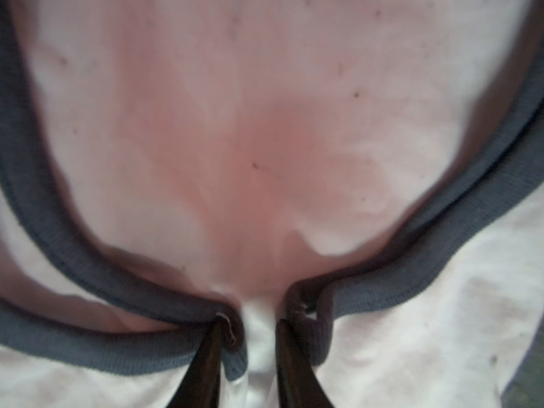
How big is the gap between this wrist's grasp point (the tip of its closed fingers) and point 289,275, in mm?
28

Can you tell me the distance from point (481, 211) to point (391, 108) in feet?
0.17

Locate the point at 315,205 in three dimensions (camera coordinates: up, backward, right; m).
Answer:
(-0.001, -0.096, 0.017)

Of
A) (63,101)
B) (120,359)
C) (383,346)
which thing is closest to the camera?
(63,101)

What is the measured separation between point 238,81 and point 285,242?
6.0 cm

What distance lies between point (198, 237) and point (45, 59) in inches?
2.79

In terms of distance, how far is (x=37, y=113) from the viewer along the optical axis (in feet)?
0.21

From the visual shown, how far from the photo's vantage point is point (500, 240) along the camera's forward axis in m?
0.11

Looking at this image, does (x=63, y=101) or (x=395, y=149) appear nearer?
(x=63, y=101)

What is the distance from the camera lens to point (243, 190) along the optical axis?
0.09m

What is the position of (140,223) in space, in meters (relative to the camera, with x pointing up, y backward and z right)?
(-0.007, -0.083, -0.051)

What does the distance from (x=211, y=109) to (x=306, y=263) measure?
6.9cm

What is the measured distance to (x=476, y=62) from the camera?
0.09m

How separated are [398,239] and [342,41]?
0.08m

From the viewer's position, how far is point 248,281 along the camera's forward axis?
9.7 cm

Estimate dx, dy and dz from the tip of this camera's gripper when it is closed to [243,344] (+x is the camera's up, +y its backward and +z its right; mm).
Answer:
(-6, -5, -2)

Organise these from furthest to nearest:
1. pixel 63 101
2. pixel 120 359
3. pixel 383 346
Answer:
pixel 383 346 → pixel 120 359 → pixel 63 101

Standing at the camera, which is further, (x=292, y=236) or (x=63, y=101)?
(x=292, y=236)

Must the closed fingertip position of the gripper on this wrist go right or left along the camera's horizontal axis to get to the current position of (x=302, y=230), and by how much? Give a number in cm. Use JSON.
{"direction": "right", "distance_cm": 2.2}

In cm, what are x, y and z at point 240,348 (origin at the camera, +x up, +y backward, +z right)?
(-5.7, -9.7, -1.4)

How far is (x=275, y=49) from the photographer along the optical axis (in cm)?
7.9

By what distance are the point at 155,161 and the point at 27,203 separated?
41 mm

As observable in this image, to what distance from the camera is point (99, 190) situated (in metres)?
0.08

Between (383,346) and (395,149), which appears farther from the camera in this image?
(383,346)

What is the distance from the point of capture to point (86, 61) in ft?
0.21

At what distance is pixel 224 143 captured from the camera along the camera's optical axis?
83 mm

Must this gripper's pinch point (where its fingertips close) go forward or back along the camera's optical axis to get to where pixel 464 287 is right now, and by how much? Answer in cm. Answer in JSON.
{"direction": "forward", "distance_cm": 2.0}
